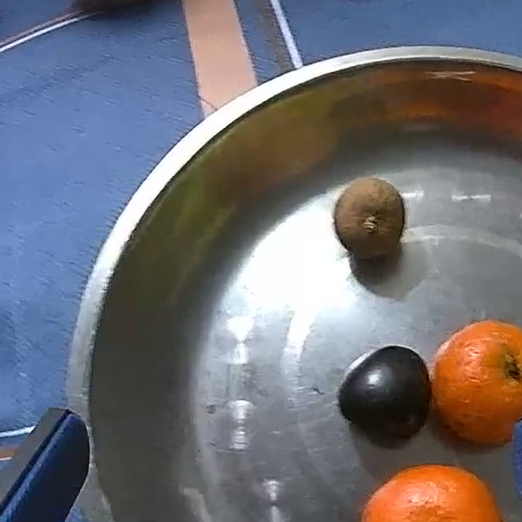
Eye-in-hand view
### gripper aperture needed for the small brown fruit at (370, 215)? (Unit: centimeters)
about 2.4 centimeters

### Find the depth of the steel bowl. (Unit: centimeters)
about 19.1 centimeters

